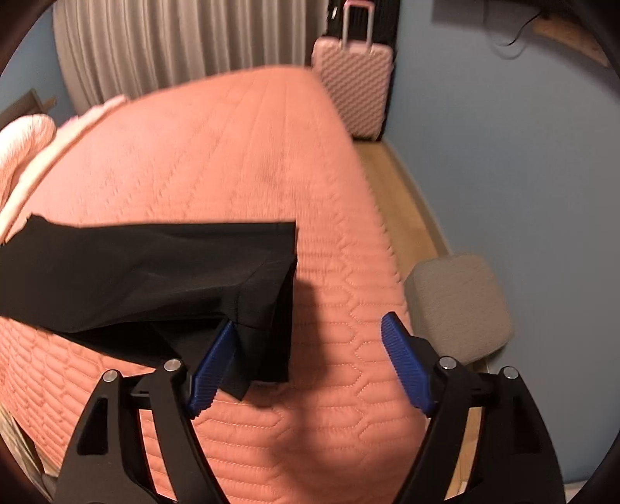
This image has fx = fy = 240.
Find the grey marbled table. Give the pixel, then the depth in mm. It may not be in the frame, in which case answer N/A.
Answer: N/A
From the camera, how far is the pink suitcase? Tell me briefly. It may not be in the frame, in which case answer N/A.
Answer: The range from the camera to the pink suitcase is 924 millimeters.
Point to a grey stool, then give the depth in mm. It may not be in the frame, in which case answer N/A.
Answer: column 457, row 306, 390 millimeters
